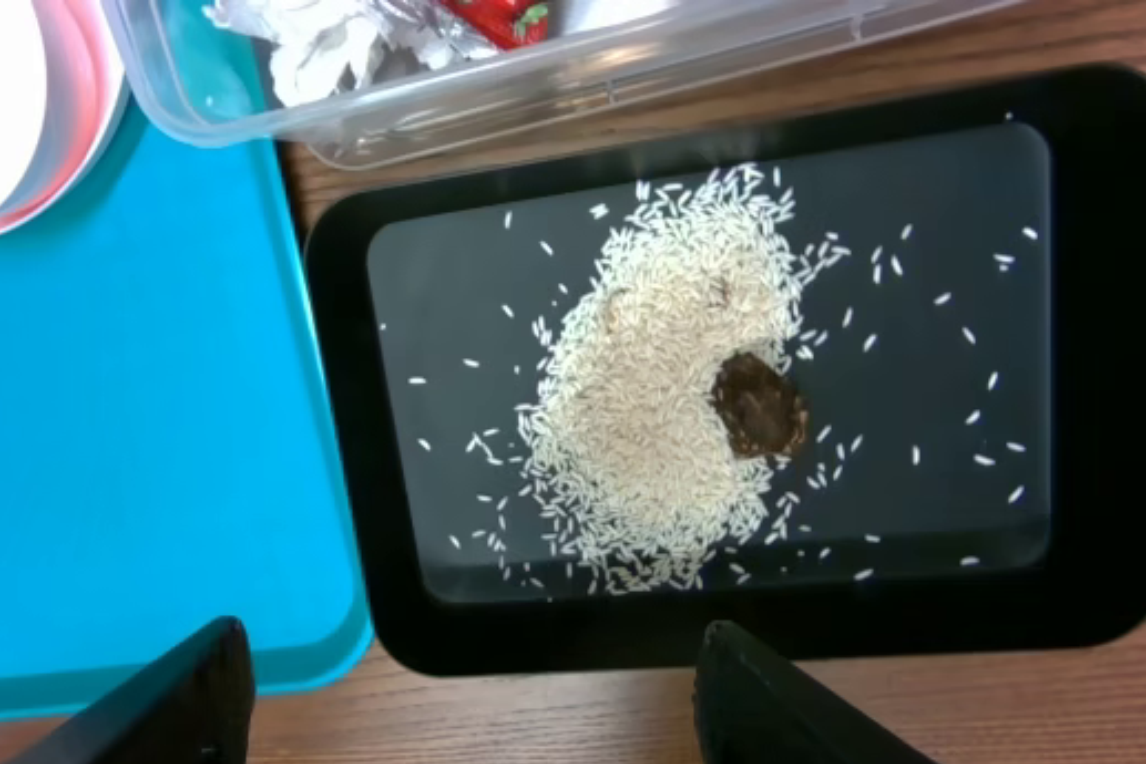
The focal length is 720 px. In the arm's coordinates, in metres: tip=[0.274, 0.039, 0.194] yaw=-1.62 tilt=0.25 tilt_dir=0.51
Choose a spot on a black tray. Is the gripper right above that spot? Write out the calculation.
Black tray: pixel (1065, 585)
Going straight down, the gripper lands at: (542, 378)
Gap right in the picture ≈ 0.195 m
Gap up in the picture ≈ -0.070 m
Picture right, in the arm's axes = (cos(yaw), sin(yaw)) = (cos(-1.62), sin(-1.62)) = (-0.049, -0.999)
Picture up, in the arm's axes = (-sin(yaw), cos(yaw)) = (0.999, -0.049)
Move = gap right × picture right + gap up × picture up = 0.195 × (-0.049, -0.999) + (-0.070) × (0.999, -0.049) = (-0.079, -0.191) m
Goal = tip + move = (0.274, 0.039) + (-0.079, -0.191) = (0.195, -0.152) m
Distance to move = √((-0.079)² + (-0.191)²) = 0.207 m
Lined up (within 0.02 m)? 0.207 ≥ 0.02, so no
